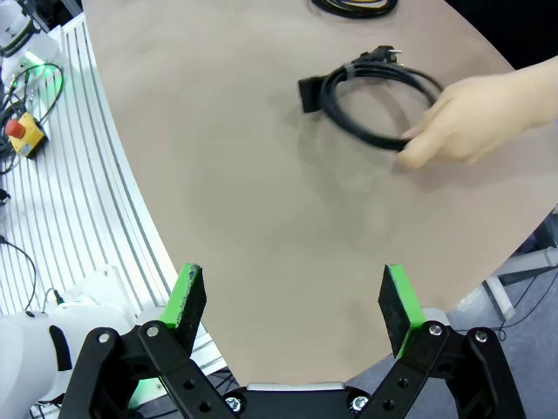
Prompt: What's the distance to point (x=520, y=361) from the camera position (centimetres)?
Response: 100.7

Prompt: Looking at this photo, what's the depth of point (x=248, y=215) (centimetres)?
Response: 35.5

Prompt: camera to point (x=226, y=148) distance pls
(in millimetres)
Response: 376

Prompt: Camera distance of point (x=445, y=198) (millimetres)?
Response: 343

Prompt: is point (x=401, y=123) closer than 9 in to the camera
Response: No

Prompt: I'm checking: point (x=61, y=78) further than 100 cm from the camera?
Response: No

